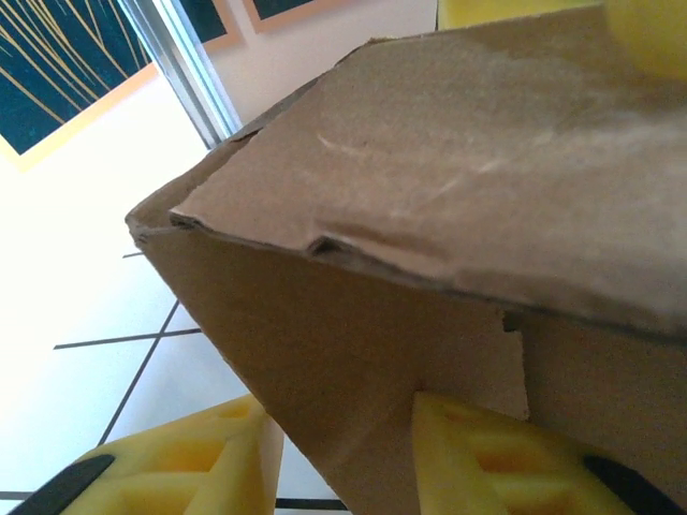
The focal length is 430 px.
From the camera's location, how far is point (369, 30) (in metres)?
0.45

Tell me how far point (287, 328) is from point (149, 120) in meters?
0.45

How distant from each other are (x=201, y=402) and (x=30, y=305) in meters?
0.17

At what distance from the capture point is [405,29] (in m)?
0.44

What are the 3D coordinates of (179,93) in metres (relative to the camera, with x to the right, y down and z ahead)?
(-0.188, -0.193, 0.489)

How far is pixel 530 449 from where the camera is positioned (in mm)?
70

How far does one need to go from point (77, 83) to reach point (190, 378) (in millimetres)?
292

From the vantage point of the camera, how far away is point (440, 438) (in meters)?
0.07

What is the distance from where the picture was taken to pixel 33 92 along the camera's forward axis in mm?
327

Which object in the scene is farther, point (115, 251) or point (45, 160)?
point (115, 251)

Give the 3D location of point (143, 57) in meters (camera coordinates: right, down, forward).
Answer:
(-0.212, -0.217, 0.450)

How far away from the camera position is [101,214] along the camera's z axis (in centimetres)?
36.8

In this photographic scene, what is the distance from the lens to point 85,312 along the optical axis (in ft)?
1.09

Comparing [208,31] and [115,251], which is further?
[208,31]

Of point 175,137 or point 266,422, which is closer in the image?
point 266,422

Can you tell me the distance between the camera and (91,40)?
38.9 cm

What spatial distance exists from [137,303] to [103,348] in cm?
4.1
